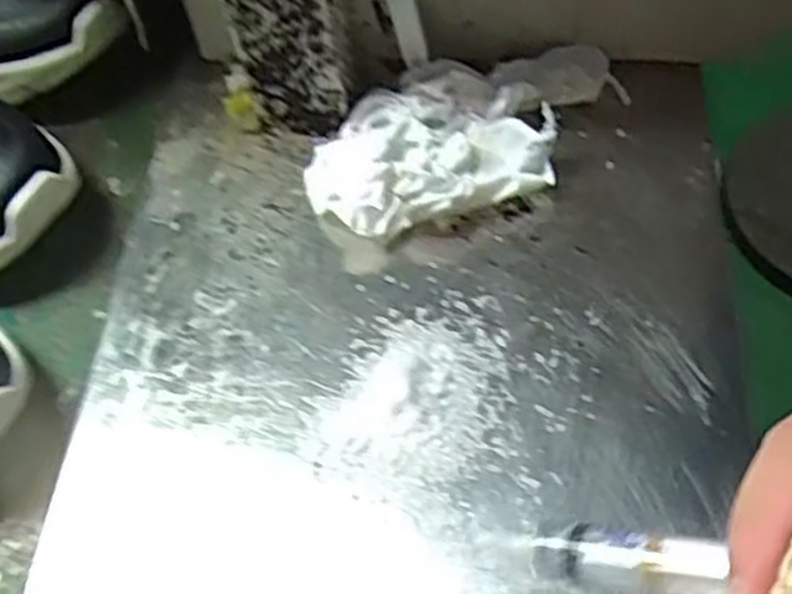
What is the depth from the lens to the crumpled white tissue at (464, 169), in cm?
35.4
